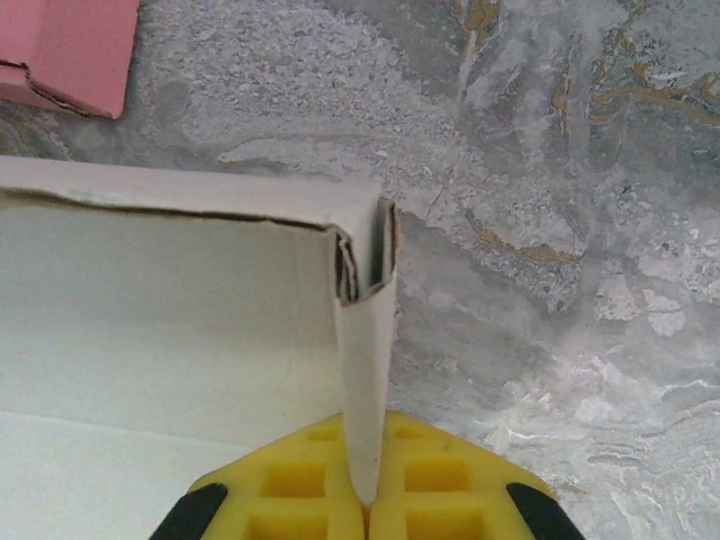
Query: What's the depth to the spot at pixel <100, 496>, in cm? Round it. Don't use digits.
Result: Fifteen centimetres.
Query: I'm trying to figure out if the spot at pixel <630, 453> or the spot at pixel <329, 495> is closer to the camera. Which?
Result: The spot at pixel <329, 495>.
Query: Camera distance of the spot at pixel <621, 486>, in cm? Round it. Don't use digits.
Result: Fourteen centimetres.
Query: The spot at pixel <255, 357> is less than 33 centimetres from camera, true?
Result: Yes.
